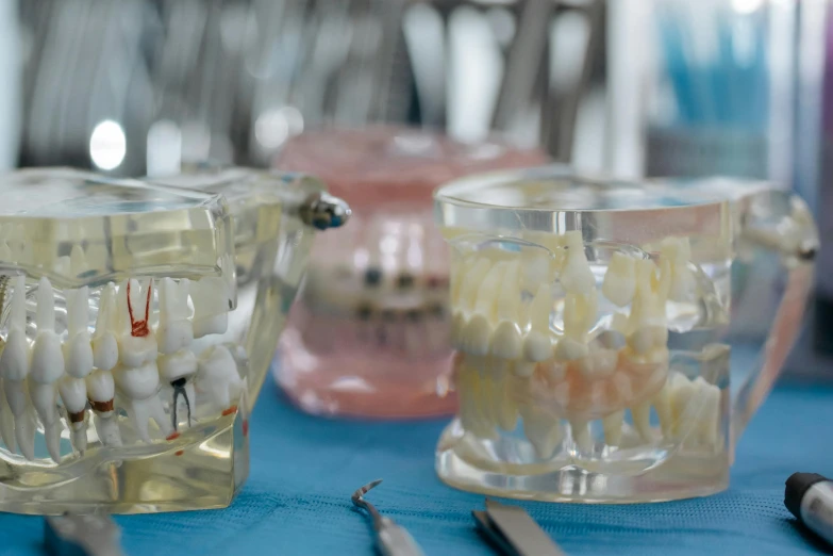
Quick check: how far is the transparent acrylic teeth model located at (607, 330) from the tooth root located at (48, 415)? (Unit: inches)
~4.1 in
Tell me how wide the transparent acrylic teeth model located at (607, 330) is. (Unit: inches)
~2.9 in
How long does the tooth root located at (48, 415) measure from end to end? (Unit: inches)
~0.6 in
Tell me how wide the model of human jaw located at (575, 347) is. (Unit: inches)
~2.1 in
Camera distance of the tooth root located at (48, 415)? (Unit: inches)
~10.6 in
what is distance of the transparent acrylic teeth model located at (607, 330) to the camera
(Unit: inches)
~11.1 in
